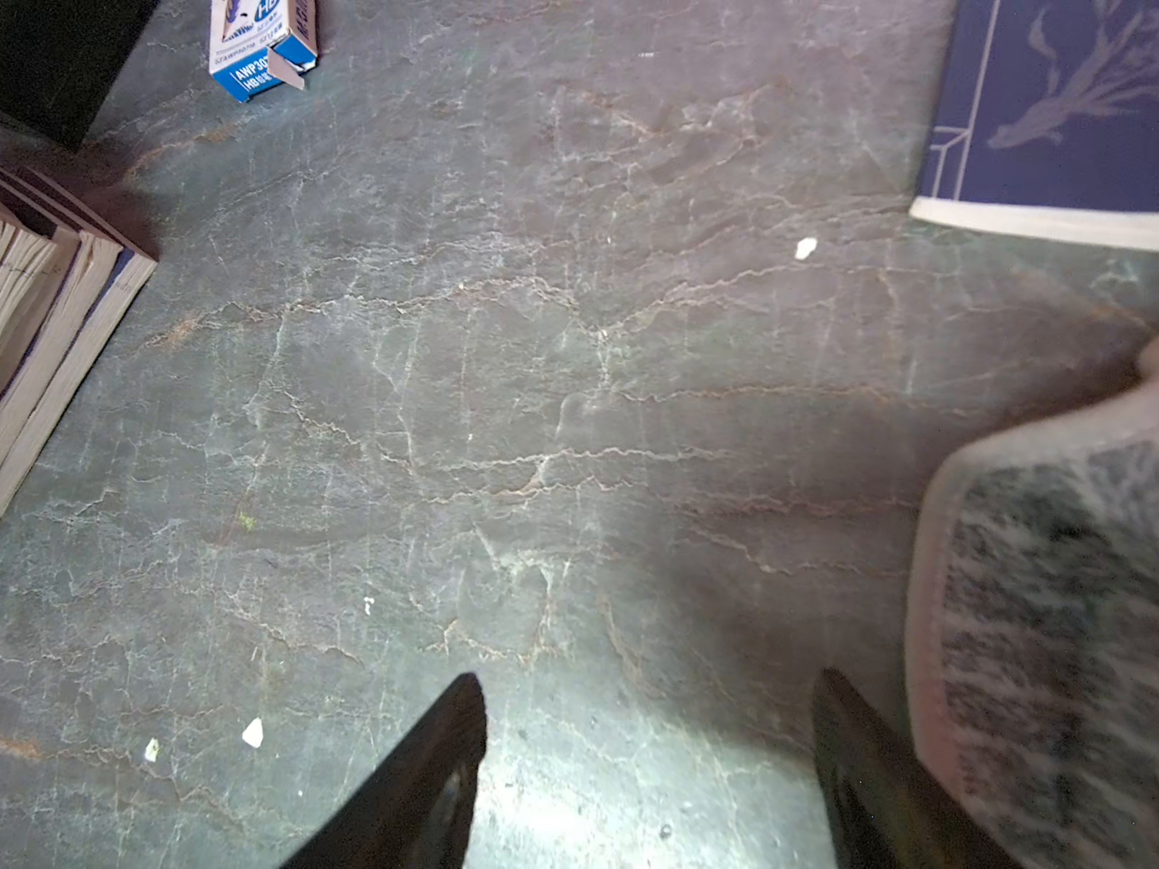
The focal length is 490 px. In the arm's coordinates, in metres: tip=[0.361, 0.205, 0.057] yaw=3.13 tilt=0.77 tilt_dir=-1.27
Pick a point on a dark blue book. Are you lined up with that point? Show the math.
Dark blue book: at (1148, 124)
Going straight down, the gripper lands at: (693, 665)
Gap right in the picture ≈ 0.120 m
Gap up in the picture ≈ 0.123 m
Picture right, in the arm's axes = (cos(yaw), sin(yaw)) = (cos(3.13), sin(3.13)) = (-1.000, 0.012)
Picture up, in the arm's axes = (-sin(yaw), cos(yaw)) = (-0.012, -1.000)
Move = gap right × picture right + gap up × picture up = 0.120 × (-1.000, 0.012) + 0.123 × (-0.012, -1.000) = (-0.121, -0.122) m
Target = tip + move = (0.361, 0.205) + (-0.121, -0.122) = (0.240, 0.083) m
Length of the move = √((-0.121)² + (-0.122)²) = 0.172 m
Lined up (within 0.02 m)? 0.172 ≥ 0.02, so no
